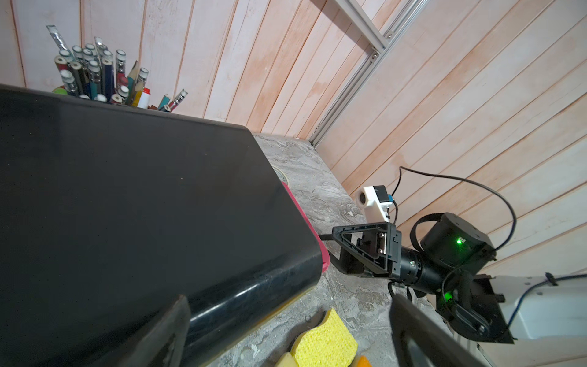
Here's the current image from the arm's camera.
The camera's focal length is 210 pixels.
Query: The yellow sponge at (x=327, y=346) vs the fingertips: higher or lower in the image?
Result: Lower.
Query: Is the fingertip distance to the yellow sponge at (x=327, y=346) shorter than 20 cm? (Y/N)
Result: N.
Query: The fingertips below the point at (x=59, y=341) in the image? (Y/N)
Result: N.
